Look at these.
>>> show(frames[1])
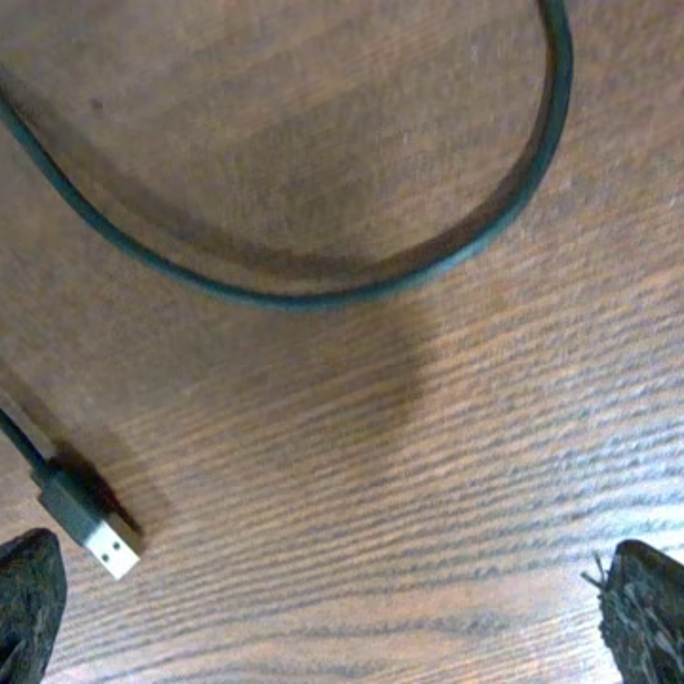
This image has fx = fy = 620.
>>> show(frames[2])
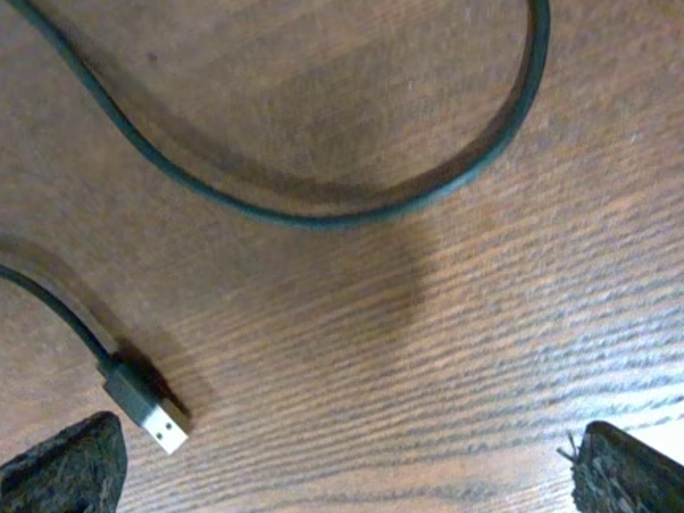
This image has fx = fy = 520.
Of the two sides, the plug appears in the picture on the left.
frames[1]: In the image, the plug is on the left.
